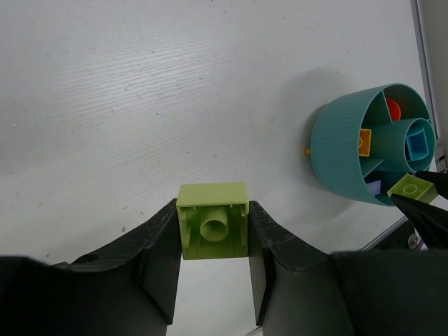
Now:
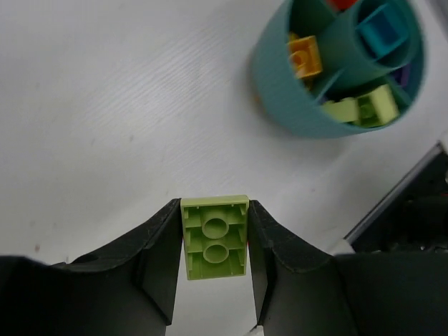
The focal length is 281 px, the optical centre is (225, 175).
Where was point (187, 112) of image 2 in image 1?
[258, 148]
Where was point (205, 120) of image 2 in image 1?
[268, 157]
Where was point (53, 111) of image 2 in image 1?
[165, 120]
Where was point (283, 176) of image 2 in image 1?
[306, 214]
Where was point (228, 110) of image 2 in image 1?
[285, 155]
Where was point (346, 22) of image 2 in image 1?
[399, 132]
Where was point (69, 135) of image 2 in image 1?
[171, 142]
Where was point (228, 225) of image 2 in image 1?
moved
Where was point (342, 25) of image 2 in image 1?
[395, 132]
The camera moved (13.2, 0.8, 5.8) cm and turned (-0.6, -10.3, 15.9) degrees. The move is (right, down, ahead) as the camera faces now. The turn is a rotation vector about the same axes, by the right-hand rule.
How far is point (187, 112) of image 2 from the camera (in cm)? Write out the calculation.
Match in image 1: (258, 148)
Lens distortion: small
With the camera's turn undone = (258, 148) rotated by (0.6, 10.3, -15.9) degrees = (301, 129)
Parallax in x = 301 − 187 = 114 px
Pixels from centre = 301 − 225 = 76 px
Depth = (focal length × move right − pixels from centre × move ahead) / parallax = (281 × 13.2 − 76 × 5.8) / 114 = (3709.2 − 440.8) / 114 = 3268.4 / 114 = 28.7 cm
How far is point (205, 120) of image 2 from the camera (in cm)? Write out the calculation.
Match in image 1: (268, 157)
Lens distortion: small
With the camera's turn undone = (268, 157) rotated by (0.6, 10.3, -15.9) degrees = (314, 134)
Parallax in x = 314 − 205 = 109 px
Pixels from centre = 314 − 225 = 89 px
Depth = (focal length × move right − pixels from centre × move ahead) / parallax = (281 × 13.2 − 89 × 5.8) / 109 = (3709.2 − 516.2) / 109 = 3193 / 109 = 29.3 cm
